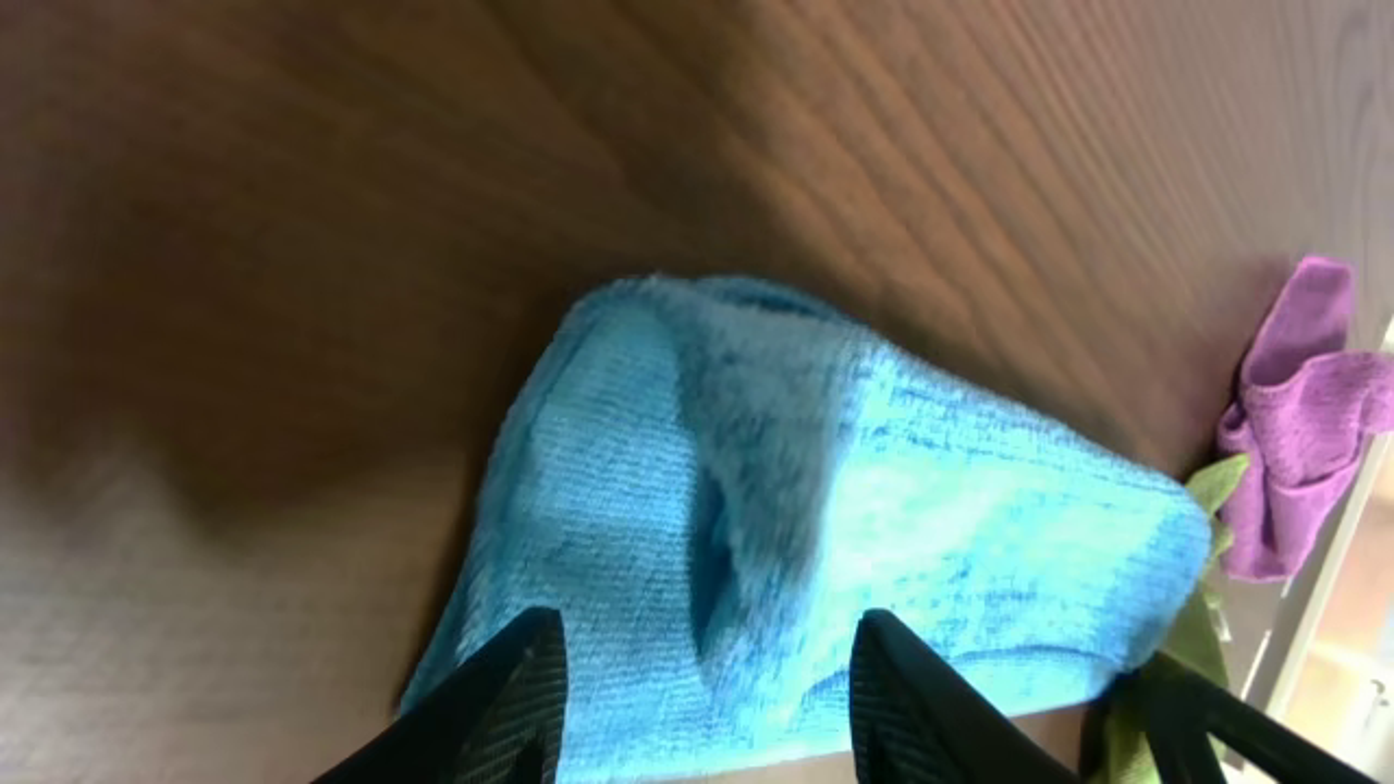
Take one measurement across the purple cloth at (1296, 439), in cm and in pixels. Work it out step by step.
Real size ~ 16.9 cm
Edges: (1233, 576), (1345, 336)
Size in pixels = sqrt((1345 - 1233)**2 + (576 - 336)**2) = 265 px
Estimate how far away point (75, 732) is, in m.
0.092
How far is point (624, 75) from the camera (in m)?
0.117
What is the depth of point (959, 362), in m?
0.209
